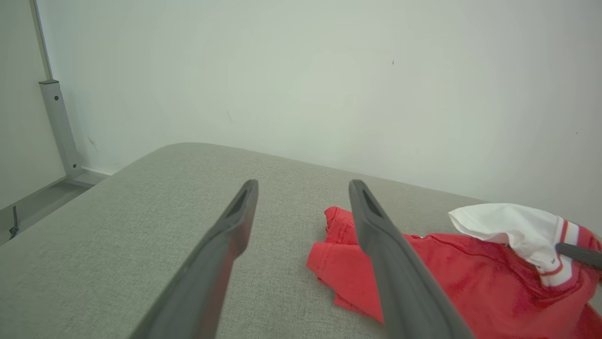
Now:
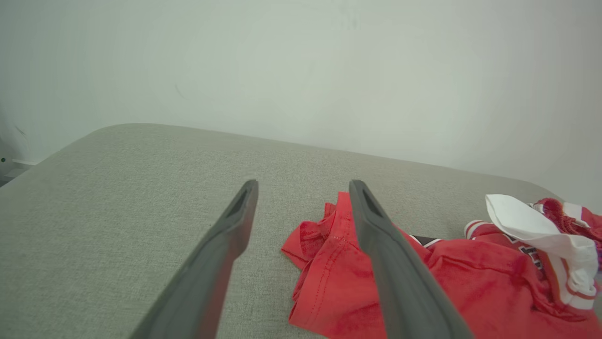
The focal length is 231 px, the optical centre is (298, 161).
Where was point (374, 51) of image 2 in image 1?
[410, 86]
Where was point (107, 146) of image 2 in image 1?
[176, 161]
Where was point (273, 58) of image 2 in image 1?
[316, 90]
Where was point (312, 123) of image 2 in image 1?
[348, 149]
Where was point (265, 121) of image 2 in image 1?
[304, 145]
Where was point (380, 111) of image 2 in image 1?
[415, 141]
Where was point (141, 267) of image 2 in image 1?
hidden
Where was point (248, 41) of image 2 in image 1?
[294, 75]
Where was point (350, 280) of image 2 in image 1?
hidden
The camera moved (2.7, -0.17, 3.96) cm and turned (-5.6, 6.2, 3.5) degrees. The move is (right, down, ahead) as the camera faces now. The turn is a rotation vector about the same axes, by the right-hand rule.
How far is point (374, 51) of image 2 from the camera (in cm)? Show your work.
Same point in image 1: (410, 86)
Lens distortion: small
Corrected for the turn = (410, 86) rotated by (5.6, -6.2, -3.5) degrees = (379, 58)
Parallax in y = 58 - 51 = 7 px, too small to triangulate
Estimated depth ≈ 52.5 cm
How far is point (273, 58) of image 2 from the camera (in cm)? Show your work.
Same point in image 1: (316, 90)
Lens distortion: small
Corrected for the turn = (316, 90) rotated by (5.6, -6.2, -3.5) degrees = (286, 64)
Parallax in x = 286 - 273 = 13 px
Pixels from centre = 286 - 298 = -12 px
Depth = (focal length * move right - pixels from centre * move ahead) / parallax = (231 * 2.7 - (-12) * 3.96) / 13 = (623.7 - (-47.52)) / 13 = 671.22 / 13 = 51.6 cm
